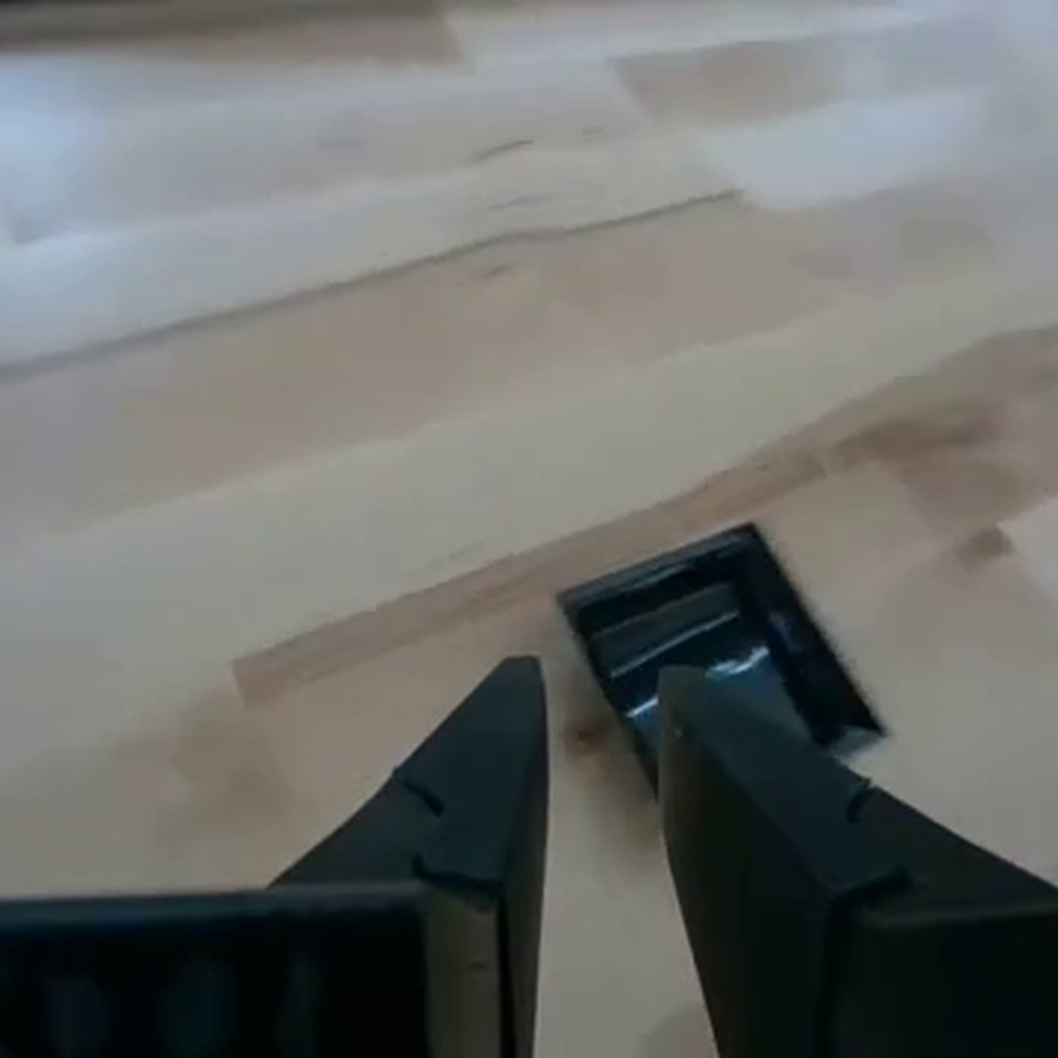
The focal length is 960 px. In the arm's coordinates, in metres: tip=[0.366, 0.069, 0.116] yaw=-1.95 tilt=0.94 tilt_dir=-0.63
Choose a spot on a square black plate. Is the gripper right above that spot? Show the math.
Square black plate: pixel (703, 606)
Where the gripper would land: (407, 890)
Gap right in the picture ≈ 0.066 m
Gap up in the picture ≈ 0.068 m
Picture right, in the arm's axes = (cos(yaw), sin(yaw)) = (cos(-1.95), sin(-1.95)) = (-0.370, -0.929)
Picture up, in the arm's axes = (-sin(yaw), cos(yaw)) = (0.929, -0.370)
Move = gap right × picture right + gap up × picture up = 0.066 × (-0.370, -0.929) + 0.068 × (0.929, -0.370) = (0.039, -0.086) m
Target = tip + move = (0.366, 0.069) + (0.039, -0.086) = (0.405, -0.017) m
Distance to move = √(0.039² + (-0.086)²) = 0.094 m
Lined up (within 0.02 m)? 0.094 ≥ 0.02, so no
